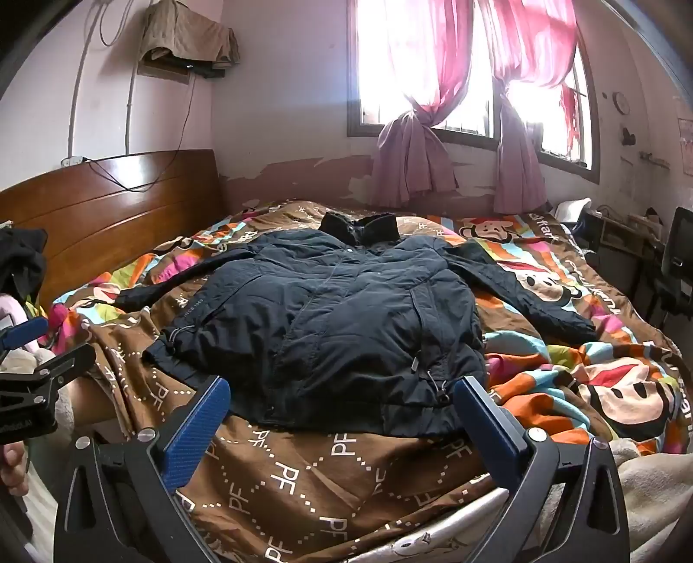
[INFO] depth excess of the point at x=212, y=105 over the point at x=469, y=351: 95.4 cm
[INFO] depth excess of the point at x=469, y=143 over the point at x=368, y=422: 92.9 cm
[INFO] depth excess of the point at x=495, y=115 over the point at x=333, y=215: 30.7 cm
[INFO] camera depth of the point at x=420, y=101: 112.6 cm
